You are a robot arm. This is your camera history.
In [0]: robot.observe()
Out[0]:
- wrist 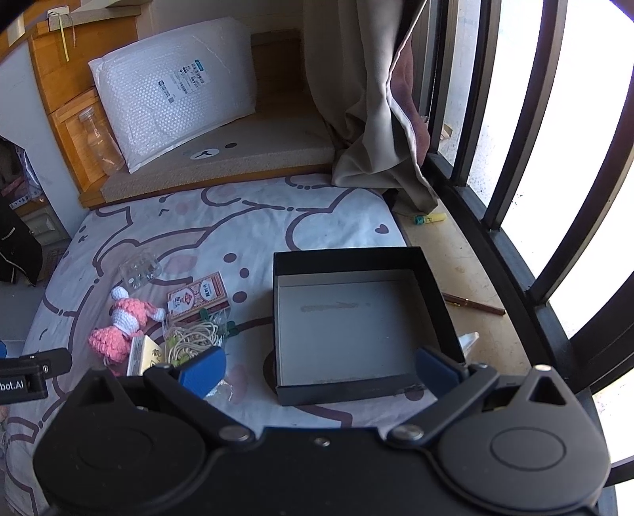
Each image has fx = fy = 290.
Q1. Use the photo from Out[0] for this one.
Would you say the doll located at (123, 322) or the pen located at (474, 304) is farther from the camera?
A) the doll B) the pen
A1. B

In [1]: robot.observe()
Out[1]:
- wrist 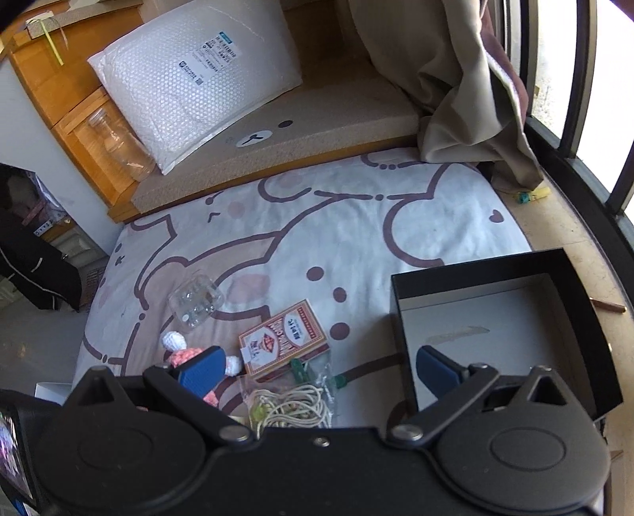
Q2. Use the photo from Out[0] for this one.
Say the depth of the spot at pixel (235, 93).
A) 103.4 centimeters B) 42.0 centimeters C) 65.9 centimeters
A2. C

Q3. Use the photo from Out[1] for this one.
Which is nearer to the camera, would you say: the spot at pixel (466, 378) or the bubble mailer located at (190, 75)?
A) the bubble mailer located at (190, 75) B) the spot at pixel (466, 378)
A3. B

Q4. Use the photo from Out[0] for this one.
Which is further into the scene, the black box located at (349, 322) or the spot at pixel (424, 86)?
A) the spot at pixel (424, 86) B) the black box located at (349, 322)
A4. A

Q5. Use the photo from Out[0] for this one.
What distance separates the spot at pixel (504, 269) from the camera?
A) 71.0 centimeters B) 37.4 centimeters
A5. B

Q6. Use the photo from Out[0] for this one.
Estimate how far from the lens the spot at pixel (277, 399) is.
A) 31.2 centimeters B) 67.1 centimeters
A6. A

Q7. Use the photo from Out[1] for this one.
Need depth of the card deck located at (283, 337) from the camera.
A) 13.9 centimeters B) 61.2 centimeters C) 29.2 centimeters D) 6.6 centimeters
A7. C

